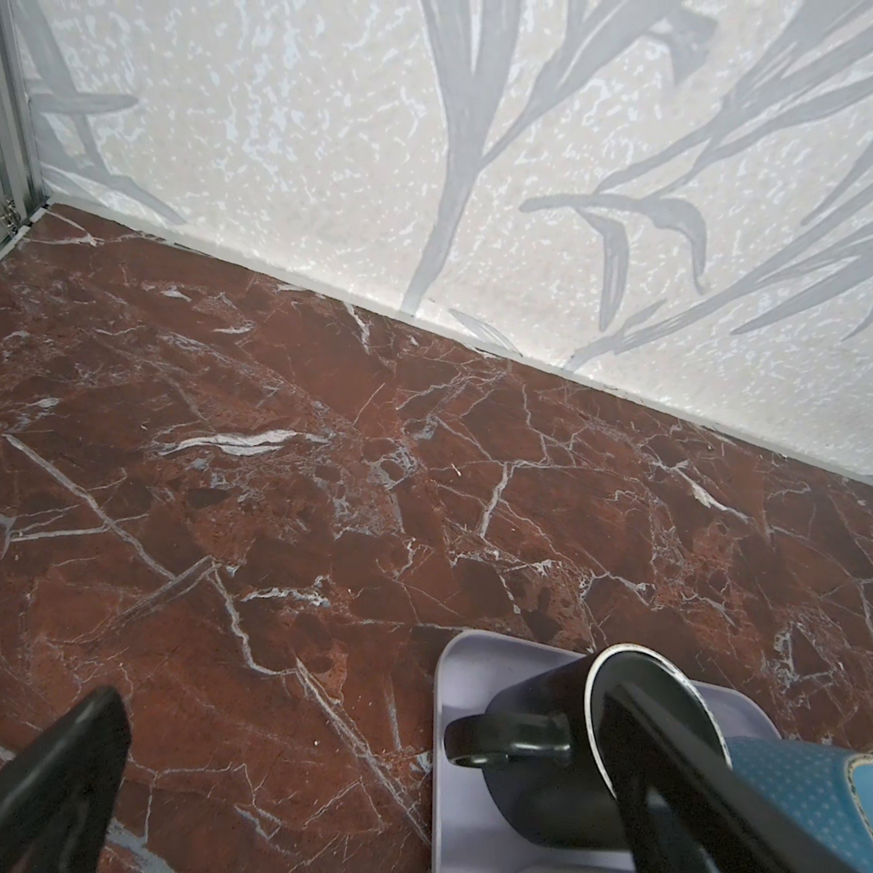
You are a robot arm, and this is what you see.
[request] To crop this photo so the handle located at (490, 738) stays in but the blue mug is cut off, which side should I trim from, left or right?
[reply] right
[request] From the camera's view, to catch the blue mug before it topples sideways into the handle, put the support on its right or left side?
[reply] left
